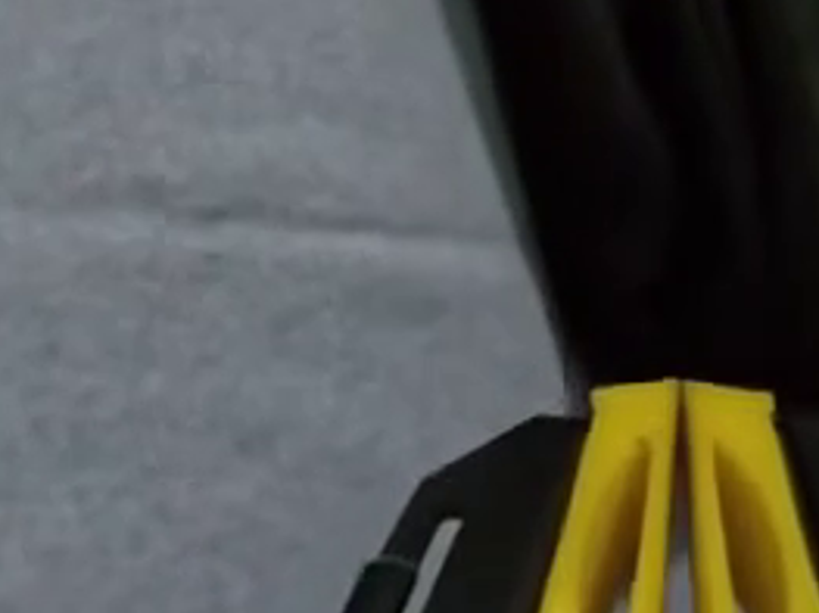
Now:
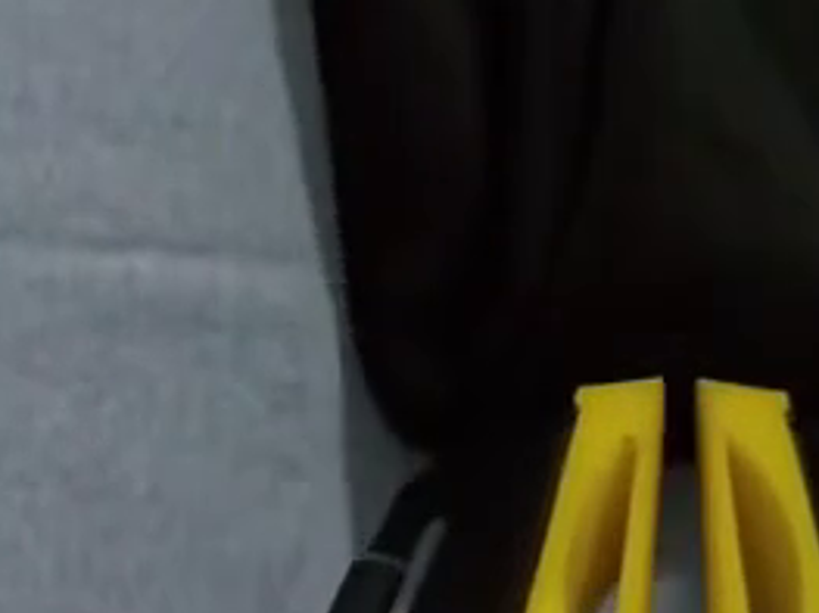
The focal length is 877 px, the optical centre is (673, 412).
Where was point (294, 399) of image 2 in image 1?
[516, 375]
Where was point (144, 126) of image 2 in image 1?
[354, 109]
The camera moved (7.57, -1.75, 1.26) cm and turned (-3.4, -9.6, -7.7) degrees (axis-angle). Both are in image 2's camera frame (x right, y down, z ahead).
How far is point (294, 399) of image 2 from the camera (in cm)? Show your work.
Match in image 1: (516, 375)
Lens distortion: too large to triangulate
Estimated depth ≈ 16.6 cm
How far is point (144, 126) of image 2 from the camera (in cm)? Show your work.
Match in image 1: (354, 109)
Lens distortion: too large to triangulate
Estimated depth ≈ 14.5 cm
